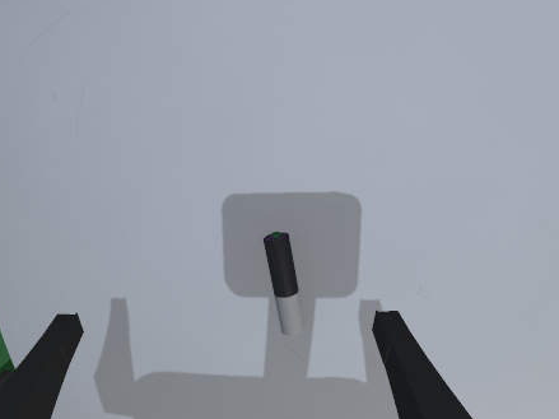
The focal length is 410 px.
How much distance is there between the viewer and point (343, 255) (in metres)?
0.167

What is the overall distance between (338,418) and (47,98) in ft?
0.706

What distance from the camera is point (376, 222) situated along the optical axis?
16.1cm

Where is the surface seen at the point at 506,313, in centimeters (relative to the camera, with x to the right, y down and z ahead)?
(10.5, 4.7, 16.3)

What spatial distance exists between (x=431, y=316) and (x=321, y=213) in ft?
0.224

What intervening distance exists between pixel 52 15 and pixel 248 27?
9.6 centimetres

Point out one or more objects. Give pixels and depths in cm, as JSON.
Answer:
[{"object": "battery", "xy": [284, 283], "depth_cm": 16.2}]

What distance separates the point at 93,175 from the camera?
173mm

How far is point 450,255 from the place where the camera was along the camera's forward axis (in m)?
0.160

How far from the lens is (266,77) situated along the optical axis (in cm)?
15.2

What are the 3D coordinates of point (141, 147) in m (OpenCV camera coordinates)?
(-0.059, -0.027, 0.166)

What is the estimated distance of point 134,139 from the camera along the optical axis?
0.545 feet

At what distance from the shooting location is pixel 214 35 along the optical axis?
0.150m

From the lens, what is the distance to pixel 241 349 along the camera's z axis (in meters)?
0.186
